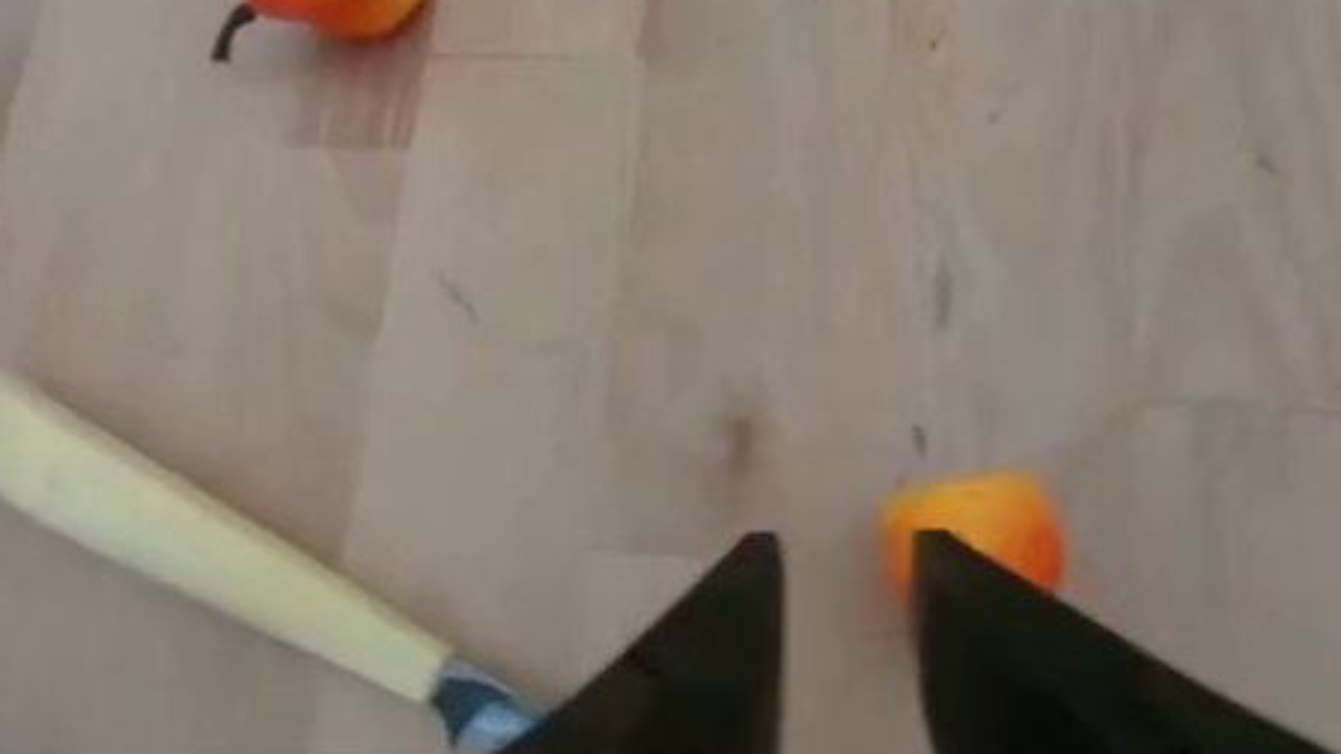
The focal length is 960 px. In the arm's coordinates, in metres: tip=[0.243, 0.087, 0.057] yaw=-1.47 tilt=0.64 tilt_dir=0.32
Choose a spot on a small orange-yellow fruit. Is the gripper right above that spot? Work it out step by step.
Small orange-yellow fruit: pixel (993, 508)
Where the gripper would land: (863, 601)
Error right in the picture ≈ 0.022 m
Error up in the picture ≈ 0.014 m
Picture right, in the arm's axes = (cos(yaw), sin(yaw)) = (cos(-1.47), sin(-1.47)) = (0.101, -0.995)
Picture up, in the arm's axes = (-sin(yaw), cos(yaw)) = (0.995, 0.101)
Move = error right × picture right + error up × picture up = 0.022 × (0.101, -0.995) + 0.014 × (0.995, 0.101) = (0.016, -0.020) m
Target = tip + move = (0.243, 0.087) + (0.016, -0.020) = (0.259, 0.067) m
Distance to move = √(0.016² + (-0.020)²) = 0.026 m
Lined up (within 0.02 m)? 0.026 ≥ 0.02, so no
